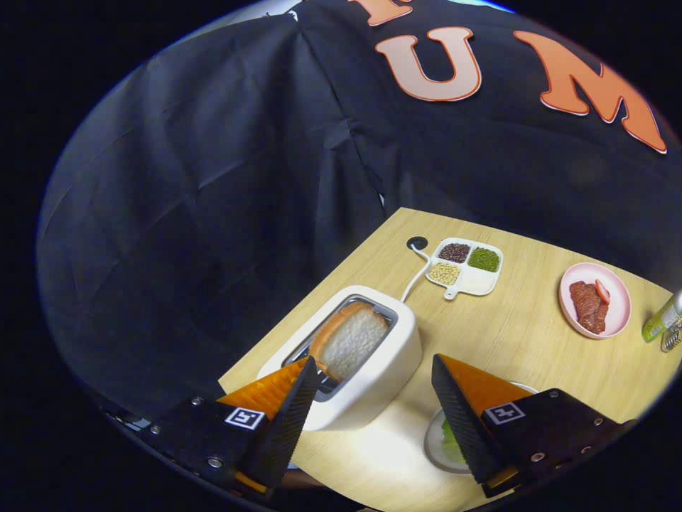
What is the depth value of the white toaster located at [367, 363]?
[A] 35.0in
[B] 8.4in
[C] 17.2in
B
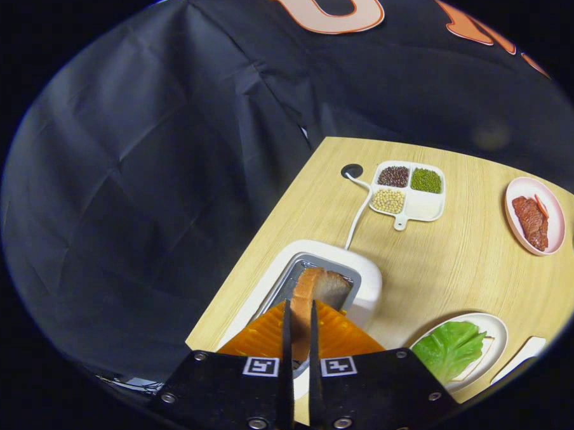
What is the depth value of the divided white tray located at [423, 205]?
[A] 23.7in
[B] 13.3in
B
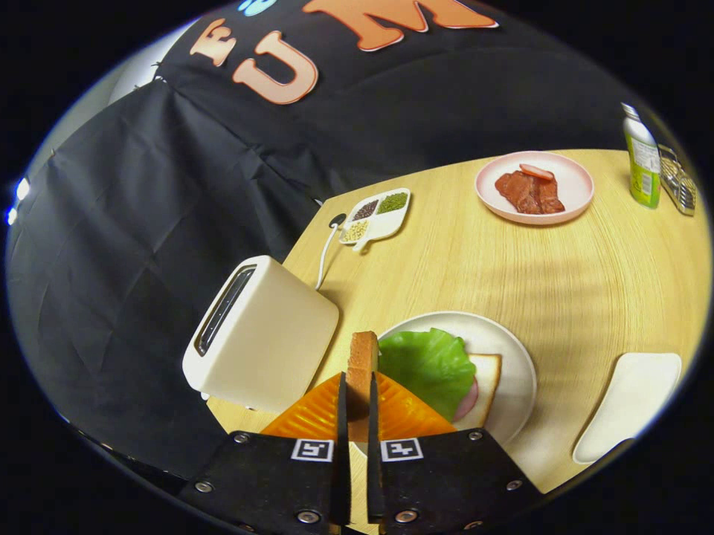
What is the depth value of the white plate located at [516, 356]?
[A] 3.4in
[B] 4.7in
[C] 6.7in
C
